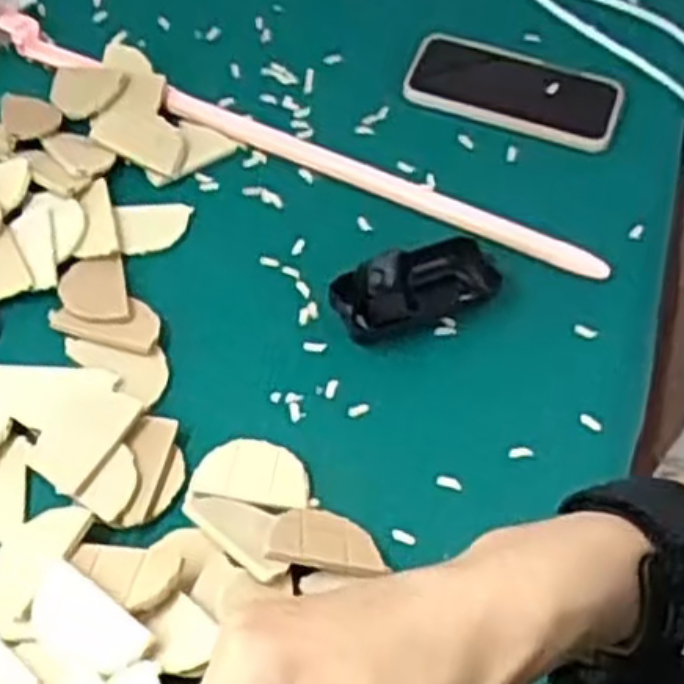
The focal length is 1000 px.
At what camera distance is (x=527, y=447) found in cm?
60.7

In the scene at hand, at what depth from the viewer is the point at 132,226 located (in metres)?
0.689

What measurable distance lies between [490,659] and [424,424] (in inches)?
13.82

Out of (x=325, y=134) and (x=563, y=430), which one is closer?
(x=563, y=430)

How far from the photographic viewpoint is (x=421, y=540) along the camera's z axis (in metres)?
0.570

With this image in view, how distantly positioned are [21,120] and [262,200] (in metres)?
0.188

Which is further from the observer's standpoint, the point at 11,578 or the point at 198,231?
the point at 198,231

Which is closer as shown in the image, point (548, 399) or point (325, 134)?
point (548, 399)

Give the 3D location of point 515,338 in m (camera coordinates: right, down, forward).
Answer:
(0.112, -0.002, 0.655)

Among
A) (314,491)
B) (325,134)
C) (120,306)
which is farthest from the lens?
(325,134)

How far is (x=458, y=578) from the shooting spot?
281 millimetres

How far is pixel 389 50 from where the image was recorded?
31.83 inches

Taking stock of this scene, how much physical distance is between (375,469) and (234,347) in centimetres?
12.5

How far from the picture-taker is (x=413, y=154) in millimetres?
754

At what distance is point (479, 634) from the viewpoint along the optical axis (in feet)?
0.879

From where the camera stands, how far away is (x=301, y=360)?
643 mm

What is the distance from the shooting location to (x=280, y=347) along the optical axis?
0.647 meters

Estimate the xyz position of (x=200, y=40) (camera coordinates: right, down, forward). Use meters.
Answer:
(-0.115, -0.242, 0.824)

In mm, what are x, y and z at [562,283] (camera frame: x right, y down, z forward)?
(149, -39, 687)

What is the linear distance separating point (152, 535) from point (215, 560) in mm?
43

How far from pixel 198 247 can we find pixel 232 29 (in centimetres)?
23.7

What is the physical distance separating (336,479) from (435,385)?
93 millimetres

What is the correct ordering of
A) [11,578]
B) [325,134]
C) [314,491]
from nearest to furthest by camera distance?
[11,578] < [314,491] < [325,134]
